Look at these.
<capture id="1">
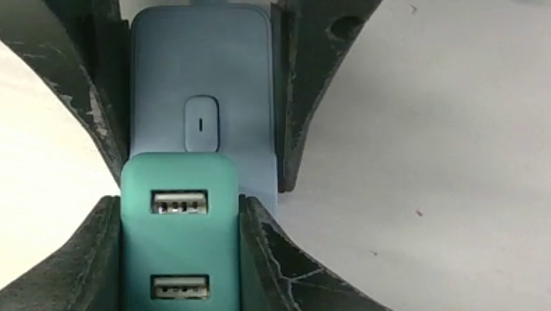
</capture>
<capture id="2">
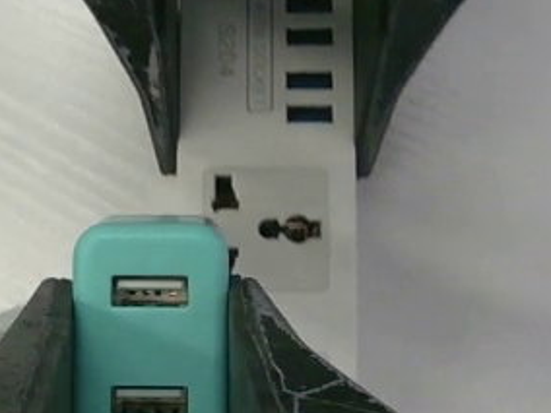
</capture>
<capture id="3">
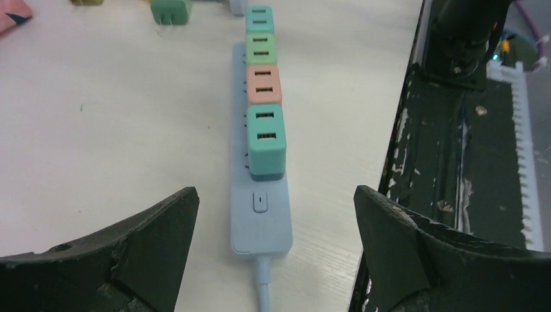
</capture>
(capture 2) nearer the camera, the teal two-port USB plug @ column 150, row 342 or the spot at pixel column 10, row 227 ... the teal two-port USB plug @ column 150, row 342
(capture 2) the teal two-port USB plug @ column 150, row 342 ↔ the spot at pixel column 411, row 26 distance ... 99mm
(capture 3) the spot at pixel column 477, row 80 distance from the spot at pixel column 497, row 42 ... 73mm
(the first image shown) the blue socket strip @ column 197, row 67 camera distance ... 182mm
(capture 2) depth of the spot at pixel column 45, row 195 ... 256mm
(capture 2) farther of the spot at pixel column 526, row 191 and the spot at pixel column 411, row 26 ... the spot at pixel column 526, row 191
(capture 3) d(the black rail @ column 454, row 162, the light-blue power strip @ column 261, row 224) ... 195mm
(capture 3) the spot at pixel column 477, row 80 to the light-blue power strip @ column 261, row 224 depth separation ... 115mm
